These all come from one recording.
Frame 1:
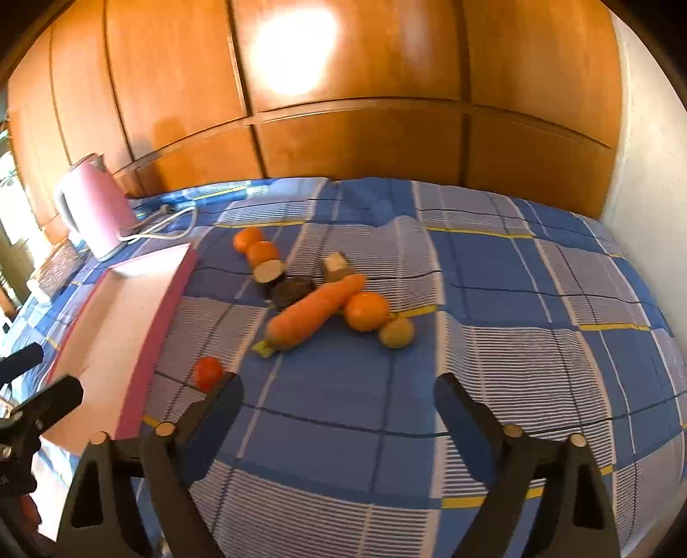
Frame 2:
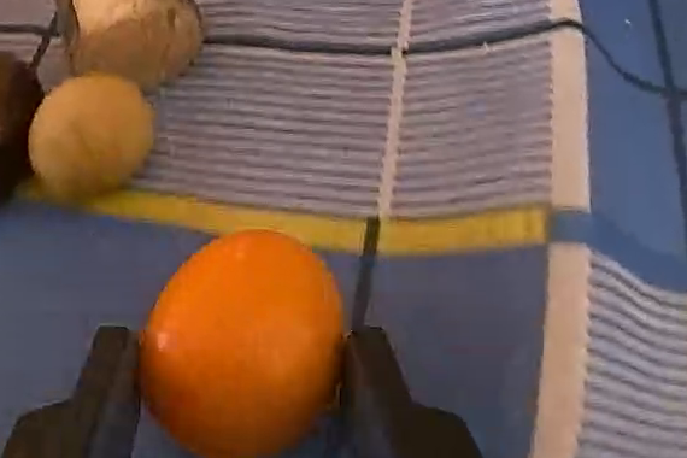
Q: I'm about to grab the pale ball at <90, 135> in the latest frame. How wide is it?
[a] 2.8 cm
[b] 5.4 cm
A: [a]
